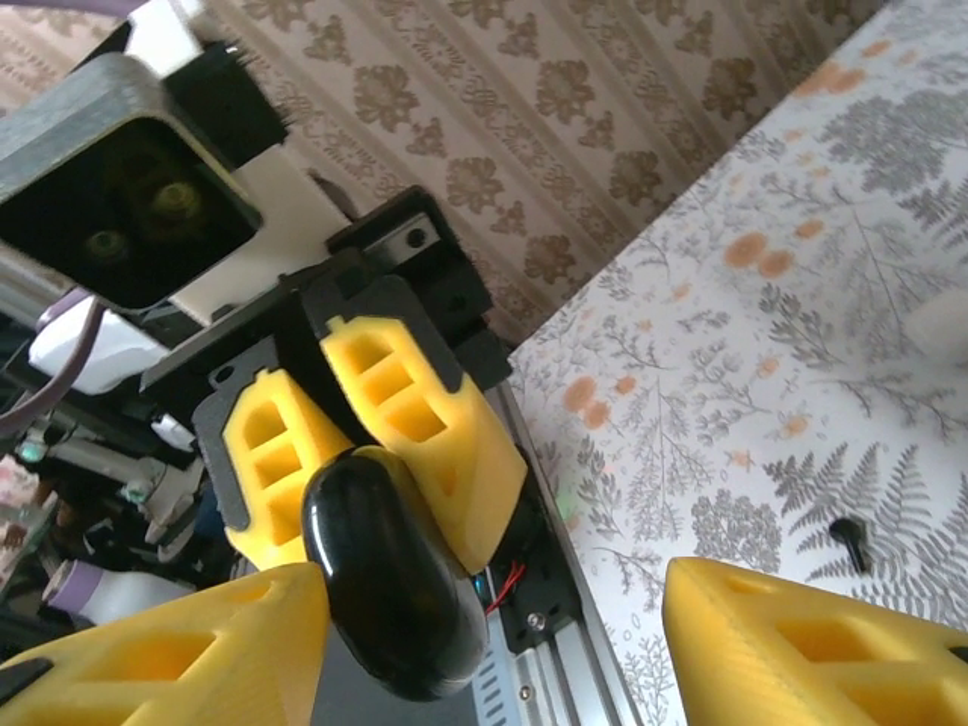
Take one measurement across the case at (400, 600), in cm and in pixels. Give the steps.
Real size ≈ 4.5 cm
Opposite edges: (325, 467), (452, 692)
Apparent size = sqrt((452 - 325)^2 + (692 - 467)^2) = 258 px
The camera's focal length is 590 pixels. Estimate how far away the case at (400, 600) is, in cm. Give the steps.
Depth = focal length * real size / apparent size = 590 * 4.5 / 258 = 10.3 cm
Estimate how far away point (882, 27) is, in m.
0.570
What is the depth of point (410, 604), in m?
0.094
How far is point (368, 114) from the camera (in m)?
0.622
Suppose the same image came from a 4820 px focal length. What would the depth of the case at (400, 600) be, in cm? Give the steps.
Depth = focal length * real size / apparent size = 4820 * 4.5 / 258 = 84.1 cm
